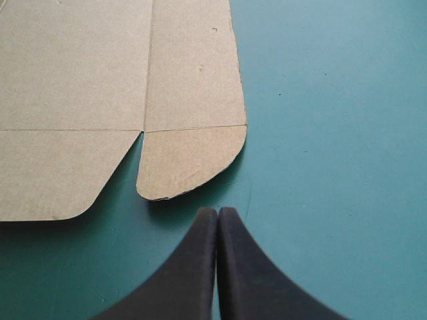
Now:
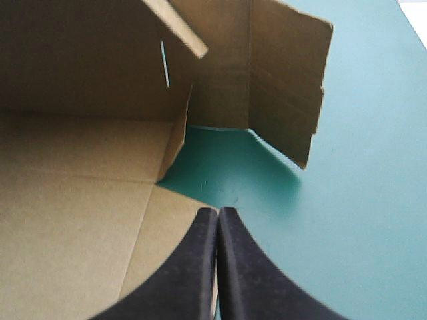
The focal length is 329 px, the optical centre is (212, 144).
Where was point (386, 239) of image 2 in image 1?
[395, 167]
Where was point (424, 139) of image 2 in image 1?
out of view
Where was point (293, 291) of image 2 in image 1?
on the gripper
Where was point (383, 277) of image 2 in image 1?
[394, 211]
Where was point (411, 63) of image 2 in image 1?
out of view
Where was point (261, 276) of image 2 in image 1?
on the gripper
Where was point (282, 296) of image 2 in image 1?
on the gripper
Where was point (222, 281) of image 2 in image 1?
on the gripper
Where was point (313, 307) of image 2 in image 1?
on the gripper
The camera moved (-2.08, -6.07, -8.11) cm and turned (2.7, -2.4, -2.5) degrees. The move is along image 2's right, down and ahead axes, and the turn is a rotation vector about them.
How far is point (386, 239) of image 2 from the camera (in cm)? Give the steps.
In image 1: (395, 167)
Lens distortion: small
Without the rotation = (395, 167) rotated by (-2.7, 2.4, 2.5) degrees = (413, 192)
Shift in y = 192 - 239 = -47 px
Pixels from centre = 192 - 144 = 48 px
Depth = (focal length * move down - pixels from centre * move ahead) / shift = (329 * (-6.07) - 48 * (-8.11)) / (-47) = (-1997.03 - (-389.28)) / (-47) = -1607.75 / (-47) = 34.2 cm
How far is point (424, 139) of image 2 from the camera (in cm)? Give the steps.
In image 1: out of view, so can't triangulate
Depth by eye ~ 42.2 cm
